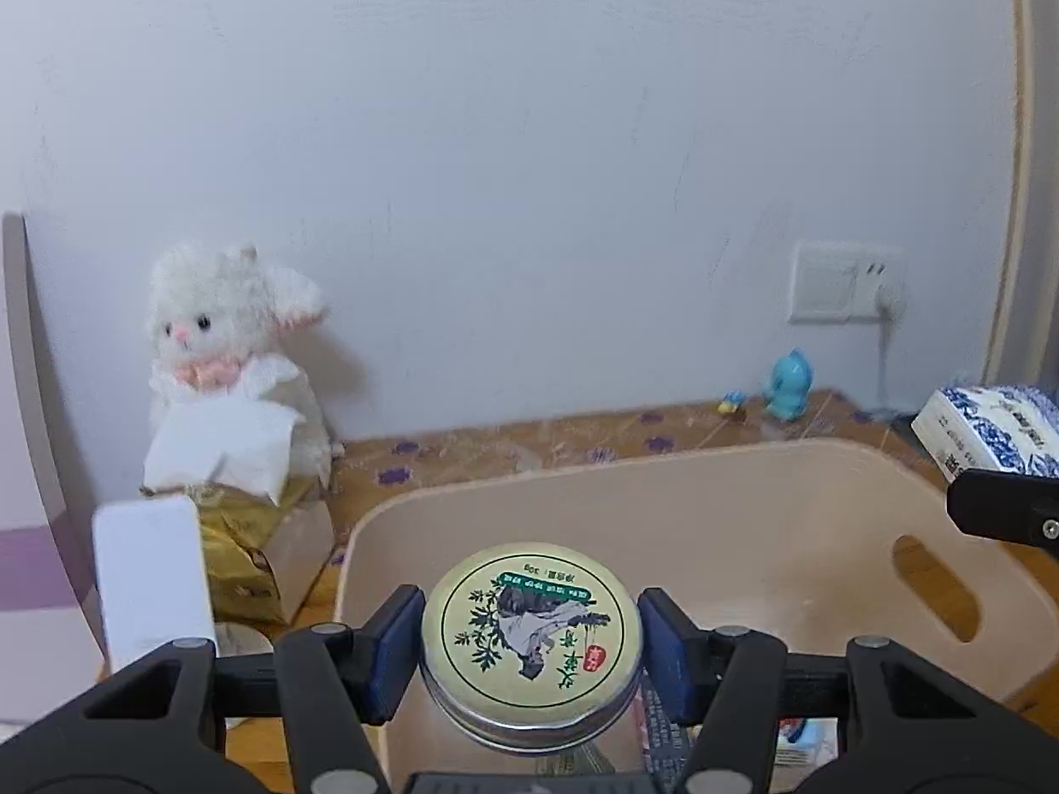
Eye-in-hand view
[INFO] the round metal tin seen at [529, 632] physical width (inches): 2
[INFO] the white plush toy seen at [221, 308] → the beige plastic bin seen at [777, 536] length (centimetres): 42
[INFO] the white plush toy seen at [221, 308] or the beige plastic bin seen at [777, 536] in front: beige plastic bin
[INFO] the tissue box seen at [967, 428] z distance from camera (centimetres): 15
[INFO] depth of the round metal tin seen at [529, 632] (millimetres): 131
